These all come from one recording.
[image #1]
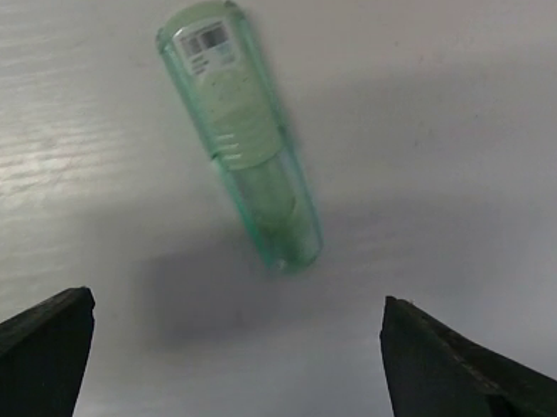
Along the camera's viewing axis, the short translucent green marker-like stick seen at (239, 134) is 17 cm out.
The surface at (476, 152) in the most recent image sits 19 cm from the camera.
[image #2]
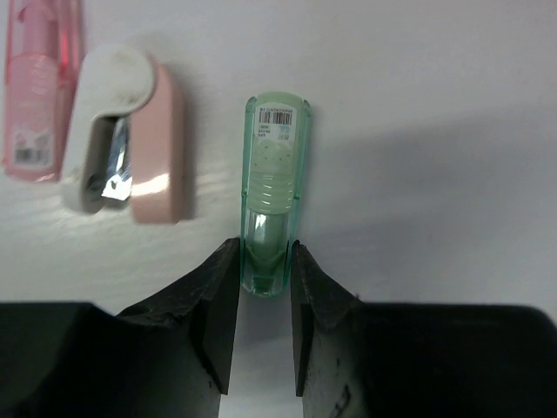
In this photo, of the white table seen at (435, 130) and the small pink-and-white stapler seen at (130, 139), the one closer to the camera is the small pink-and-white stapler.
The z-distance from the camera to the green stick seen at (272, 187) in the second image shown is 14 cm.
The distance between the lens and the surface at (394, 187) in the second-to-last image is 19 cm.
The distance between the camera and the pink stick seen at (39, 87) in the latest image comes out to 13 cm.
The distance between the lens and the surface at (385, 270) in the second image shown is 16 cm.
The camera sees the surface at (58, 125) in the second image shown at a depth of 13 cm.
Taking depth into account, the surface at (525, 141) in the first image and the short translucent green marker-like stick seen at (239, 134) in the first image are 10 cm apart.
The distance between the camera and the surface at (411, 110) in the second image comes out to 15 cm.
